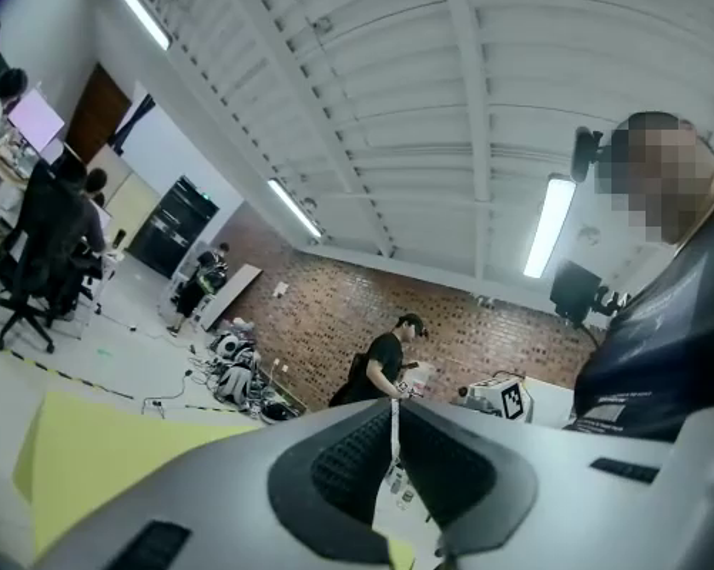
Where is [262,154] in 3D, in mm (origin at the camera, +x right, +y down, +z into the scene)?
(-1516, -2013, 3055)

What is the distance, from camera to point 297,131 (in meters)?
2.34

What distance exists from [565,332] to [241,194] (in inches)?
212.23

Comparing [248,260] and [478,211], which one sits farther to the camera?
[248,260]

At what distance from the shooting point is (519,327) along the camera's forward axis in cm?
215.9

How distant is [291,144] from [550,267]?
12.016 ft

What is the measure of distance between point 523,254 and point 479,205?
1003 mm

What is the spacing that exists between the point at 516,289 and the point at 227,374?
3.62 metres

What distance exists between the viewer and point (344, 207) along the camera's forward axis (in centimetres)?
332.3

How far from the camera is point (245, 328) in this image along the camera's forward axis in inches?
159.88

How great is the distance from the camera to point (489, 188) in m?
1.59

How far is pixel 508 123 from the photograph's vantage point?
3.778 ft

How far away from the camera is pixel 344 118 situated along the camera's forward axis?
6.228 ft

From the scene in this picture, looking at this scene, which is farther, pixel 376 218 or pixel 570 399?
pixel 376 218

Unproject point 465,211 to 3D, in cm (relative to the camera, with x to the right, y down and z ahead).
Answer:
(117.8, -83.5, 214.0)

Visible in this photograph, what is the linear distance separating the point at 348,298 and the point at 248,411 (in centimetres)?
214.4

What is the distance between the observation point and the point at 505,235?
6.833 ft

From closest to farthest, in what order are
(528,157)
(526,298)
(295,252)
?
(528,157), (526,298), (295,252)

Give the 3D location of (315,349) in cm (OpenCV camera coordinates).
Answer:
(-66.7, 101.6, 335.4)

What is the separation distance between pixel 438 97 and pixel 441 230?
161.0cm

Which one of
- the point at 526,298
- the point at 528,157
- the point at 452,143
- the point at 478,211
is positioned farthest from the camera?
the point at 526,298

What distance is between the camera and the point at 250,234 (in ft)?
21.11

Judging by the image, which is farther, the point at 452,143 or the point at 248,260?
the point at 248,260
